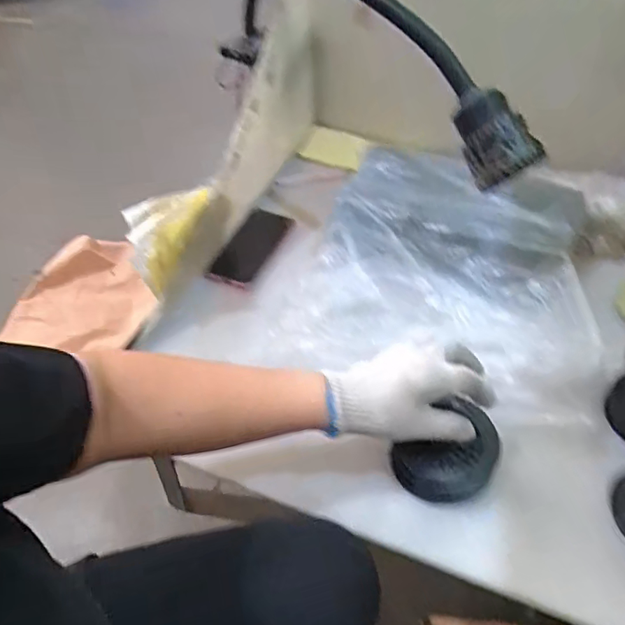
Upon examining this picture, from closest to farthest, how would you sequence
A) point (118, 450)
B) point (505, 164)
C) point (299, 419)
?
point (118, 450) → point (299, 419) → point (505, 164)

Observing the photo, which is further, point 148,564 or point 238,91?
point 238,91

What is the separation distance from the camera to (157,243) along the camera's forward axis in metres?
0.580

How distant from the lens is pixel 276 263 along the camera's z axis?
70.6 cm

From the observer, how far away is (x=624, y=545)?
0.484 meters

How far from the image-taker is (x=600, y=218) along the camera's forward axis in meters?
0.704

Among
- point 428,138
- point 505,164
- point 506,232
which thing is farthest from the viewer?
point 428,138

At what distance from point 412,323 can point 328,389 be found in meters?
0.198

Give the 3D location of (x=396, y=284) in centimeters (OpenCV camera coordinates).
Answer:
(10.3, -3.5, 60.4)

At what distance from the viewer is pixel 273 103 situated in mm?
736

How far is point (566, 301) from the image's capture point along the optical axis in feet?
1.778

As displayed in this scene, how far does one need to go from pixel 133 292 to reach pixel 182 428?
2.829 feet

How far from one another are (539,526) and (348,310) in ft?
0.987

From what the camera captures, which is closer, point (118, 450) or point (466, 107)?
point (118, 450)

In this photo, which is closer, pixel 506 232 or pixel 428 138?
pixel 506 232

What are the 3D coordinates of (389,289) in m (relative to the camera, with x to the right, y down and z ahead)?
(0.093, -0.028, 0.596)

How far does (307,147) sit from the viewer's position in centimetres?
96.9

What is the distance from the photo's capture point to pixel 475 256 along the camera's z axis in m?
0.617

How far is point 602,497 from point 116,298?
1.039 meters

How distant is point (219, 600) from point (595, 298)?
593mm

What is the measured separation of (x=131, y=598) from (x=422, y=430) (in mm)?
287

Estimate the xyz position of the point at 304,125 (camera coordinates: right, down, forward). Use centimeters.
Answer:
(-1.4, -33.0, 85.6)

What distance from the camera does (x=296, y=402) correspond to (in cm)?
41.2
